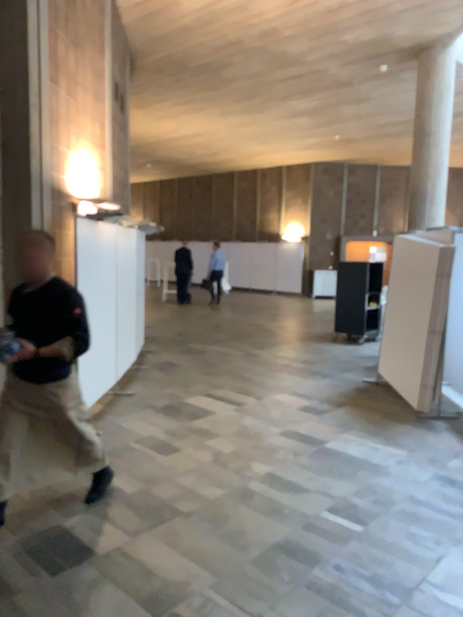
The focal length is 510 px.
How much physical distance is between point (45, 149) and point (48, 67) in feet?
2.18

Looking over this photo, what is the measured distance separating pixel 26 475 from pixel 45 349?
0.79 meters

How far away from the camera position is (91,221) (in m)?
4.97

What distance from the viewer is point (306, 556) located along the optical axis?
2844 mm

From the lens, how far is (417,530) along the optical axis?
312 centimetres

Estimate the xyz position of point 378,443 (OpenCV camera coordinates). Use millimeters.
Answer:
(1274, 1193, 4445)

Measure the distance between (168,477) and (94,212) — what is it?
2538 mm

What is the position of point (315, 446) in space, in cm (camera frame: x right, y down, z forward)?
(72, 120, 439)

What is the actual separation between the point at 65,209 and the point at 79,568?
3.15m

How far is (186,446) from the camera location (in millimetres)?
4320

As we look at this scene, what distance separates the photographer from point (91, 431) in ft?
11.0

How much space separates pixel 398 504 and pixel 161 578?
66.5 inches

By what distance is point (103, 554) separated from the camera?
281 cm

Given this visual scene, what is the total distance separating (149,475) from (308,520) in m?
1.23

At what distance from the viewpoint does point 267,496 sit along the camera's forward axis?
11.5ft

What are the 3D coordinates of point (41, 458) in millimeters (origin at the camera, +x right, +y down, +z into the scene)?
(-1161, 917, 3090)

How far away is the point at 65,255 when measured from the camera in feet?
15.7

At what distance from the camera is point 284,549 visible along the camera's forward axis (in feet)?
9.53
